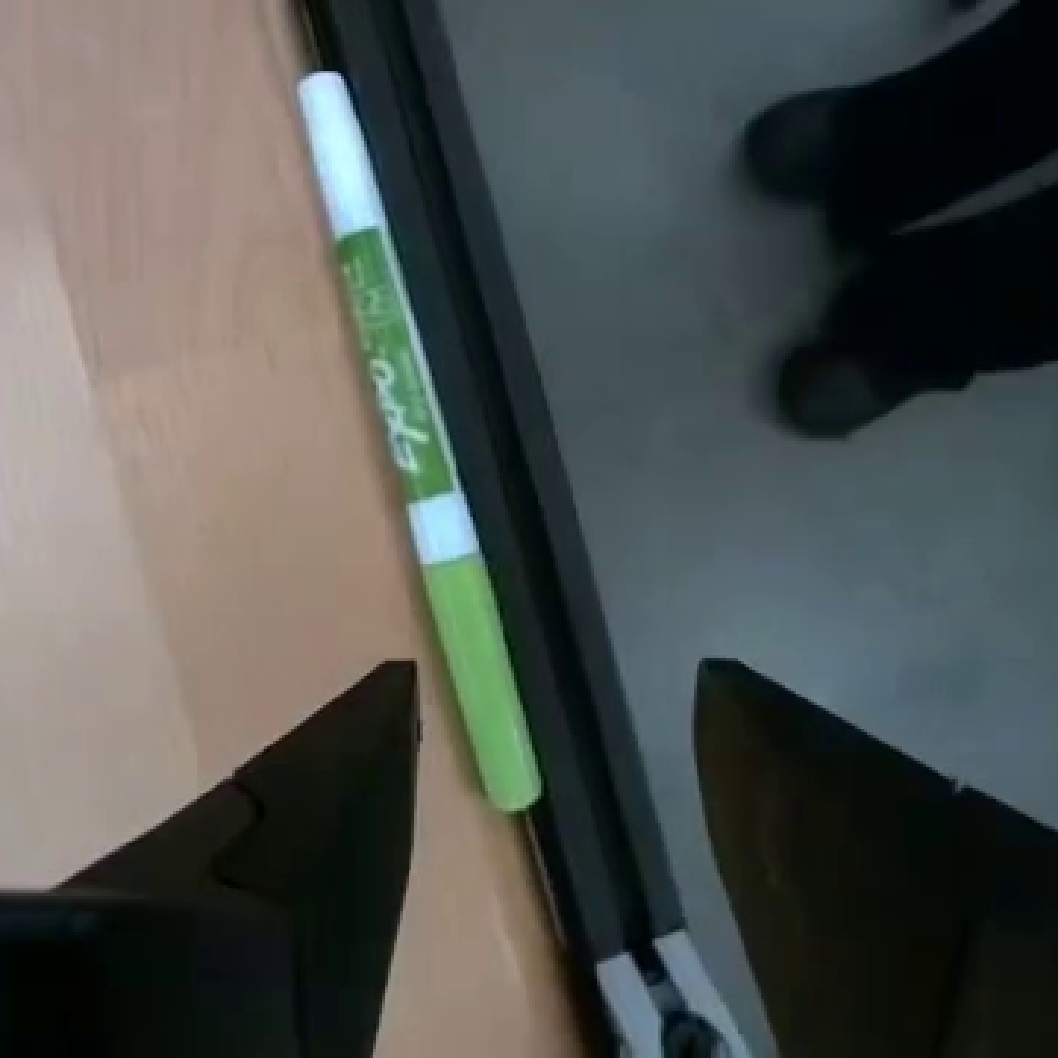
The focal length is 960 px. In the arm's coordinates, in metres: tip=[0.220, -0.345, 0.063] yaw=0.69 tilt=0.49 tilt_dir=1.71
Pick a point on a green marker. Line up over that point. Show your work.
Green marker: at (409, 442)
Spot straight below the gripper: (403, 669)
Error right in the image ≈ 0.000 m
Error up in the image ≈ 0.040 m
Image right, in the arm's axes = (cos(yaw), sin(yaw)) = (cos(0.69), sin(0.69)) = (0.771, 0.637)
Image up, in the arm's axes = (-sin(yaw), cos(yaw)) = (-0.637, 0.771)
Move = error right · image right + error up · image up = 0.000 · (0.771, 0.637) + 0.040 · (-0.637, 0.771) = (-0.025, 0.031) m
Goal = tip + move = (0.220, -0.345) + (-0.025, 0.031) = (0.195, -0.314) m
Distance to move = √((-0.025)² + 0.031²) = 0.040 m
Already lined up (within 0.02 m)? 0.040 ≥ 0.02, so no
